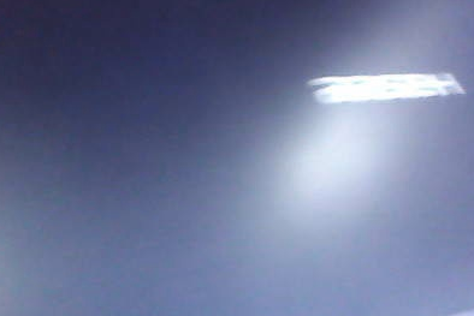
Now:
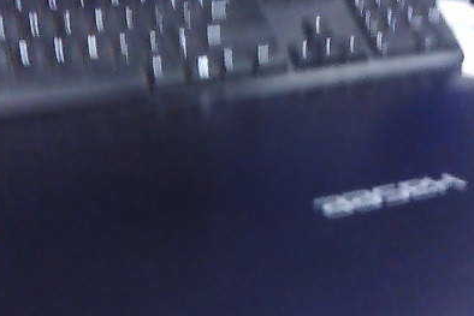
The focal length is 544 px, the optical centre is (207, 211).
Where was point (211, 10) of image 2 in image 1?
out of view
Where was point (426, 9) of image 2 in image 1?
out of view
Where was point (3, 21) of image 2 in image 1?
out of view
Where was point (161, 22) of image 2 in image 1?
out of view
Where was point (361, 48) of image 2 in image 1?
out of view
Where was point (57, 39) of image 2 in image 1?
out of view
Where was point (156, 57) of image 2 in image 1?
out of view
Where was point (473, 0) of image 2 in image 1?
out of view
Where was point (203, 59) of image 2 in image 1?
out of view
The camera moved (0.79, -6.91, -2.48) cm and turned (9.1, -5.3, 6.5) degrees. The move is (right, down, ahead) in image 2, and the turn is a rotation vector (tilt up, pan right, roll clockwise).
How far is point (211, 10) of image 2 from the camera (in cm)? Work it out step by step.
In image 1: out of view, so can't triangulate
Estimated depth: about 35.7 cm
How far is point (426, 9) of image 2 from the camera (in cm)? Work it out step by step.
In image 1: out of view, so can't triangulate
Estimated depth: about 40.5 cm
